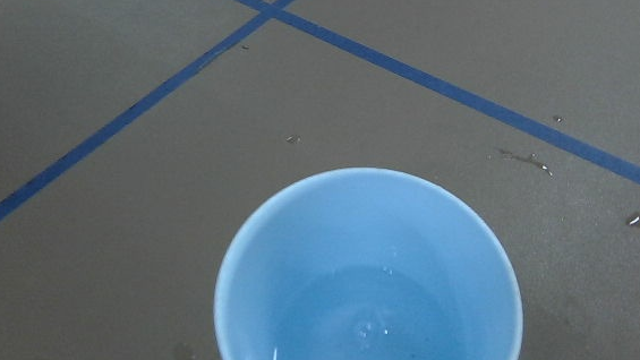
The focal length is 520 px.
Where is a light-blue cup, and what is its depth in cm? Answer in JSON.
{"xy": [369, 305], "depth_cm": 19.1}
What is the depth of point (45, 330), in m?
0.217
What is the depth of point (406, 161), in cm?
26.4
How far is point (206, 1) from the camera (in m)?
0.363
